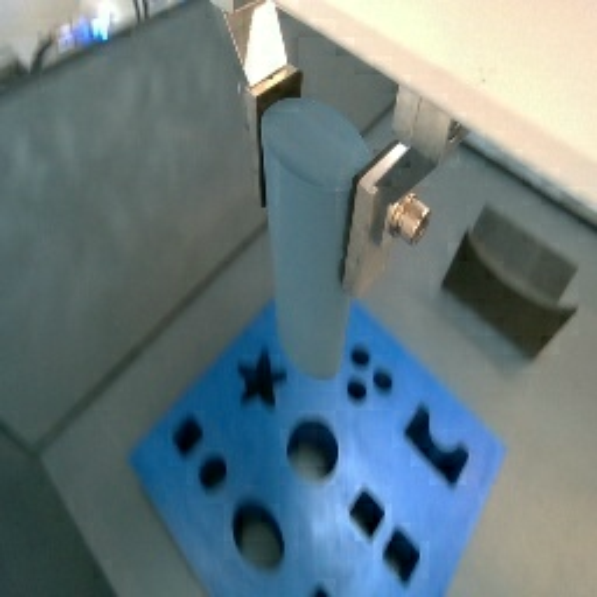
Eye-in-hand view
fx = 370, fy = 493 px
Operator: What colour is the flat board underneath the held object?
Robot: Blue
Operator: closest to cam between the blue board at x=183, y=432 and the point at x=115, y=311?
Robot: blue board at x=183, y=432
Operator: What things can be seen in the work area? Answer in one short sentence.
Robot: There is a metal gripper holding a grey-blue oval peg, a blue board with holes, and a grey block with a curved cut-out.
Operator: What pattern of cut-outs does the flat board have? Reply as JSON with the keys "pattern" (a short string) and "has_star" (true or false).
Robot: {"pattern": "holes of various shapes", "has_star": true}
